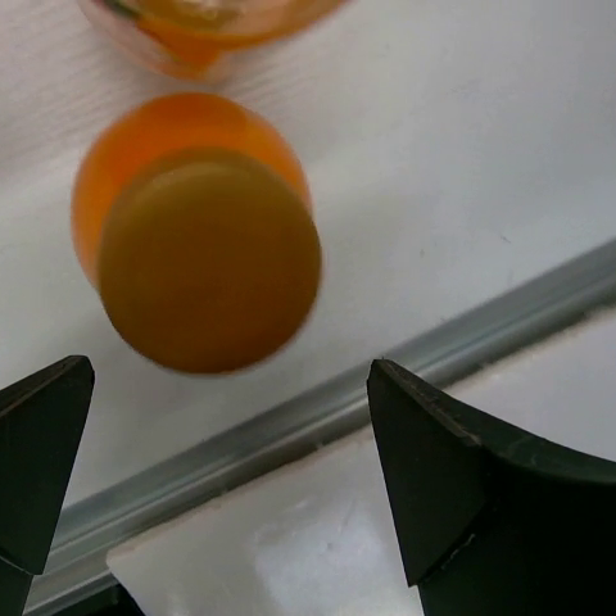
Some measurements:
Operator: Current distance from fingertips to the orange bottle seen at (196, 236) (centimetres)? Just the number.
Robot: 7.4
